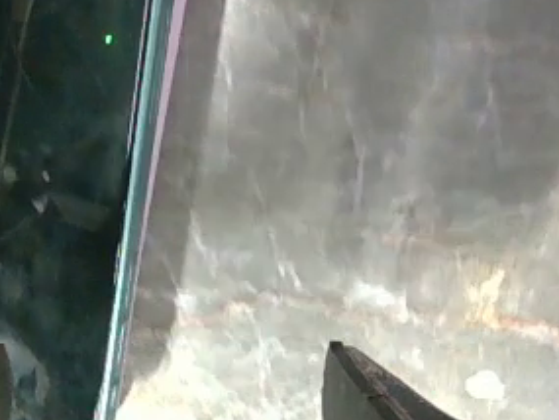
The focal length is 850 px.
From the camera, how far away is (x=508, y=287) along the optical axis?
0.17 metres

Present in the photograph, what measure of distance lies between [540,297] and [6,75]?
0.11 meters

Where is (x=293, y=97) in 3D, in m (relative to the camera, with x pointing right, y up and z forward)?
(0.002, 0.020, 0.157)

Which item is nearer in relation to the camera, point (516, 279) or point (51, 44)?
point (51, 44)

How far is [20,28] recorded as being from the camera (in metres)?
0.14

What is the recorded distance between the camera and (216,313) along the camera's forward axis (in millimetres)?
182

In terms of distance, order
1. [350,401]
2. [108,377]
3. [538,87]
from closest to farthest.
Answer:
[350,401] → [538,87] → [108,377]

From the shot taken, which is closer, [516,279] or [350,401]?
[350,401]

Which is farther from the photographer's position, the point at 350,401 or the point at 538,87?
the point at 538,87

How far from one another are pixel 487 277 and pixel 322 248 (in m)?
0.03

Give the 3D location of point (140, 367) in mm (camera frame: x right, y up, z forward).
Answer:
(-33, -37, 193)

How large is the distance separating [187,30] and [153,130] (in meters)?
0.02

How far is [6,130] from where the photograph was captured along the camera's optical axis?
0.15 m

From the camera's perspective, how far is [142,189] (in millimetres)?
158

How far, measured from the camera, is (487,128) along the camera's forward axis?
6.03 inches

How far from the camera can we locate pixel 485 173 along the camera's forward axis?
157mm

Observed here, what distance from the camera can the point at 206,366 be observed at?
189 millimetres

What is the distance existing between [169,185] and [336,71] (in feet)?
0.13

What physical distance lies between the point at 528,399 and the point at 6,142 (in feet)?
0.38

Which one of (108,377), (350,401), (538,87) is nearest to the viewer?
(350,401)

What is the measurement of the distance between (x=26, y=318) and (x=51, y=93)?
0.05m

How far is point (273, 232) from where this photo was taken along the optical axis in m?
0.17

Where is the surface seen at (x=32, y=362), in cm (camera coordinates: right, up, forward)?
(-5.2, -3.2, 17.2)
